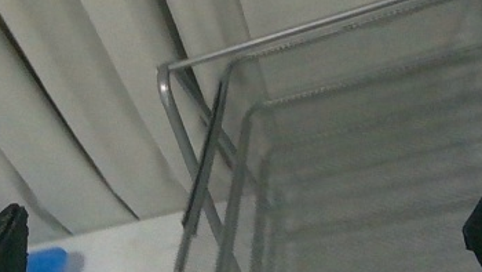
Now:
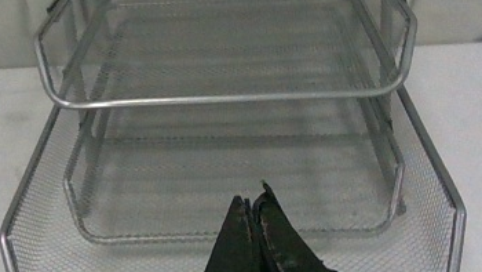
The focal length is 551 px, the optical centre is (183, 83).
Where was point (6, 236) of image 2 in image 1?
out of view
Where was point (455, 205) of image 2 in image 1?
out of view
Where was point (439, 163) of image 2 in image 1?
out of view
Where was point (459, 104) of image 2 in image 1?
out of view
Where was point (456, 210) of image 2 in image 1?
out of view
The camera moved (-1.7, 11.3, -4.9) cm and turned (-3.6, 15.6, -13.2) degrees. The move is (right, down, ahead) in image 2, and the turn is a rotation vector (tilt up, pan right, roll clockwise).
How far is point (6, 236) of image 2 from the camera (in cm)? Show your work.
Same point in image 1: out of view, so can't triangulate
Depth by eye ≈ 30.5 cm
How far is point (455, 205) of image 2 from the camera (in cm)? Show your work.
Same point in image 1: out of view, so can't triangulate
Depth by eye ≈ 28.7 cm
